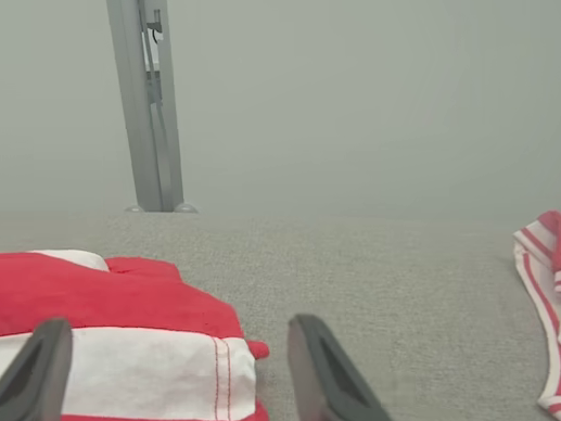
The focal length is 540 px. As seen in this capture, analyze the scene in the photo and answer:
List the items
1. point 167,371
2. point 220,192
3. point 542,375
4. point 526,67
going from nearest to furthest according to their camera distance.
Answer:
1. point 167,371
2. point 542,375
3. point 526,67
4. point 220,192

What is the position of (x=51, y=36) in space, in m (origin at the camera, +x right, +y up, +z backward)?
(-0.302, 0.232, -0.695)

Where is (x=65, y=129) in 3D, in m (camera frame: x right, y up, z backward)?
(-0.307, 0.118, -0.743)

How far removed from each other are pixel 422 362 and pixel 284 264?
4.74 inches

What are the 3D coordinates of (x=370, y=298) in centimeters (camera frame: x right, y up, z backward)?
(5.1, -5.2, -32.1)

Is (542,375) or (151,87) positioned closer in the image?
(542,375)

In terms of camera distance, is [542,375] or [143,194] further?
[143,194]

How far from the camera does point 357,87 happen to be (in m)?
0.70

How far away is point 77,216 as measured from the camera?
45.6cm

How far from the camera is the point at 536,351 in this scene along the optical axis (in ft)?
0.92

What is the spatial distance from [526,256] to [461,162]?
15.02 inches

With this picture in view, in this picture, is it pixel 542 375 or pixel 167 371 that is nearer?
pixel 167 371

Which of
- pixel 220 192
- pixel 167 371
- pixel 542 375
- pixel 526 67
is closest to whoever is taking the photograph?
pixel 167 371

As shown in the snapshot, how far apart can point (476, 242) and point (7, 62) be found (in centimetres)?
63.9

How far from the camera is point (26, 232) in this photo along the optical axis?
0.41 meters

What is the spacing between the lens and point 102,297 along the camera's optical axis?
0.22 metres

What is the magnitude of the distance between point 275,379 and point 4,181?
69.4 centimetres

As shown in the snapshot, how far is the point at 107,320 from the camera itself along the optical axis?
0.21 metres

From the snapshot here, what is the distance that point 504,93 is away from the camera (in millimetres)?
687

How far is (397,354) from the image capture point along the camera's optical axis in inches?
10.74

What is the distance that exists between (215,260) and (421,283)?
13.1cm

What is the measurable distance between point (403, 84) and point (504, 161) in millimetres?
155

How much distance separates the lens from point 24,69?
0.71m
